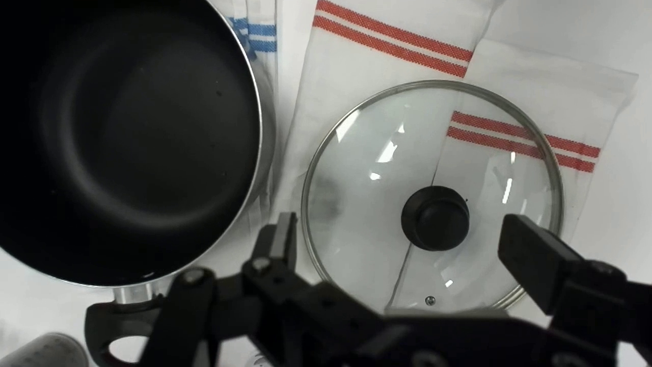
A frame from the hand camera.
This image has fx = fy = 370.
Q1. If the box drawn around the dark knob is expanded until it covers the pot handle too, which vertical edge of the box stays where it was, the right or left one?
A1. right

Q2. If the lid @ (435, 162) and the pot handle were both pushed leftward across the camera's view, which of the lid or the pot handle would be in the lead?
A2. the pot handle

